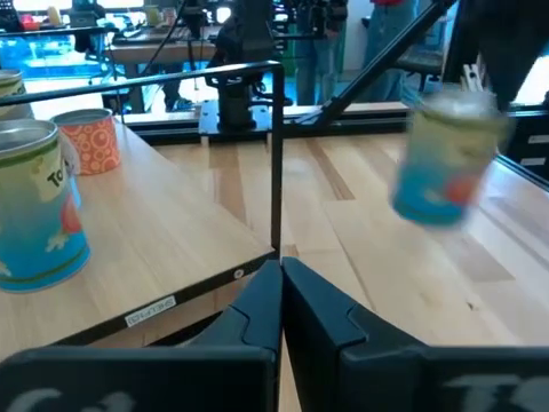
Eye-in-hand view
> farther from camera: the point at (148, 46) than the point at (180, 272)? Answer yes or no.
yes
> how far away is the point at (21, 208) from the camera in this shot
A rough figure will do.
0.21 m
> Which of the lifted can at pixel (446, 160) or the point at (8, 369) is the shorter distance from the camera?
the point at (8, 369)
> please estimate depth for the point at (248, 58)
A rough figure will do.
0.54 m
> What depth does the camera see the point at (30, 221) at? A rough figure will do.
0.22 m
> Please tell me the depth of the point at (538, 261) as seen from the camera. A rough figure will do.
0.35 m
